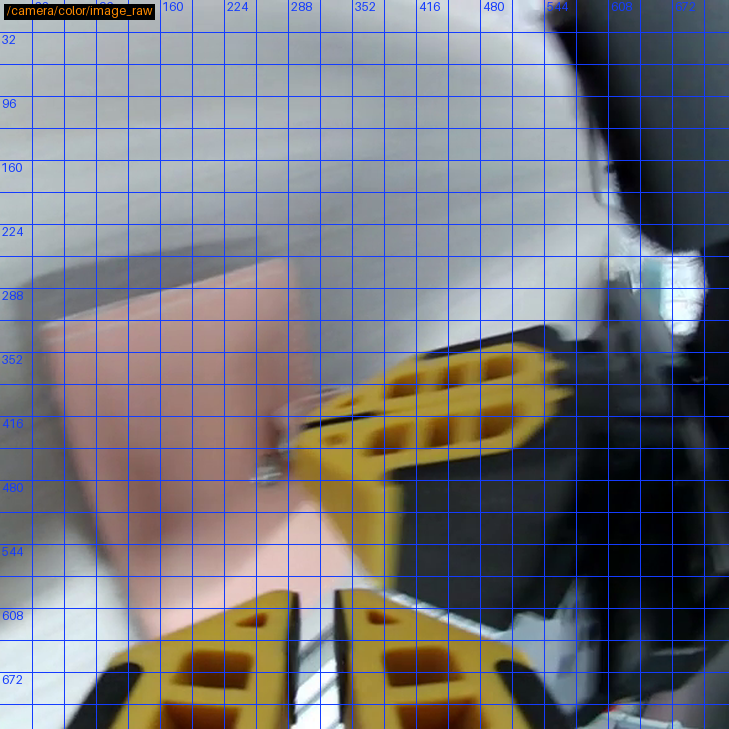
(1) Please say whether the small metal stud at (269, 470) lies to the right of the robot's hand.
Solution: nope
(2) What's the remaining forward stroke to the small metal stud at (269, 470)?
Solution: 5.8cm
